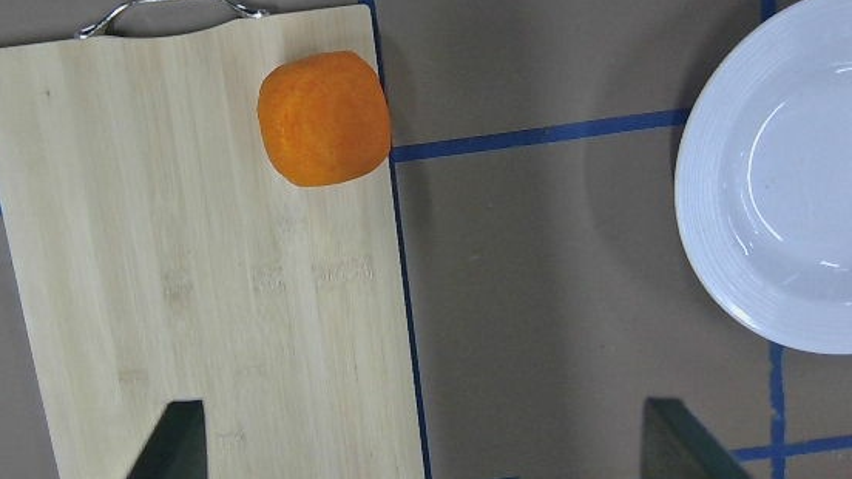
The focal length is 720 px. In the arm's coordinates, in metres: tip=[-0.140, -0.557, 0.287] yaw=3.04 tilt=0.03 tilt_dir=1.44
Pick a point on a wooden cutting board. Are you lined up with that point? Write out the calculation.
Wooden cutting board: at (181, 274)
Spot straight below the gripper: (386, 185)
Gap right in the image ≈ -0.129 m
Gap up in the image ≈ -0.053 m
Image right, in the arm's axes = (cos(yaw), sin(yaw)) = (cos(3.04), sin(3.04)) = (-0.995, 0.101)
Image up, in the arm's axes = (-sin(yaw), cos(yaw)) = (-0.101, -0.995)
Move = gap right × image right + gap up × image up = -0.129 × (-0.995, 0.101) + (-0.053) × (-0.101, -0.995) = (0.134, 0.040) m
New position = tip + move = (-0.140, -0.557) + (0.134, 0.040) = (-0.006, -0.517) m
Length of the move = √(0.134² + 0.040²) = 0.140 m
Lined up (within 0.02 m)? 0.140 ≥ 0.02, so no
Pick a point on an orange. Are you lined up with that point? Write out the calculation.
Orange: at (321, 102)
Spot straight below the gripper: (386, 185)
Gap right in the image ≈ -0.033 m
Gap up in the image ≈ 0.057 m
Image right, in the arm's axes = (cos(yaw), sin(yaw)) = (cos(3.04), sin(3.04)) = (-0.995, 0.101)
Image up, in the arm's axes = (-sin(yaw), cos(yaw)) = (-0.101, -0.995)
Move = gap right × image right + gap up × image up = -0.033 × (-0.995, 0.101) + 0.057 × (-0.101, -0.995) = (0.027, -0.060) m
New position = tip + move = (-0.140, -0.557) + (0.027, -0.060) = (-0.113, -0.617) m
Length of the move = √(0.027² + (-0.060)²) = 0.066 m
Lined up (within 0.02 m)? 0.066 ≥ 0.02, so no
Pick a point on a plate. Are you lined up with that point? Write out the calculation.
Plate: at (764, 158)
Spot straight below the gripper: (386, 185)
Gap right in the image ≈ 0.232 m
Gap up in the image ≈ 0.012 m
Image right, in the arm's axes = (cos(yaw), sin(yaw)) = (cos(3.04), sin(3.04)) = (-0.995, 0.101)
Image up, in the arm's axes = (-sin(yaw), cos(yaw)) = (-0.101, -0.995)
Move = gap right × image right + gap up × image up = 0.232 × (-0.995, 0.101) + 0.012 × (-0.101, -0.995) = (-0.232, 0.011) m
New position = tip + move = (-0.140, -0.557) + (-0.232, 0.011) = (-0.372, -0.546) m
Length of the move = √((-0.232)² + 0.011²) = 0.232 m
Lined up (within 0.02 m)? 0.232 ≥ 0.02, so no
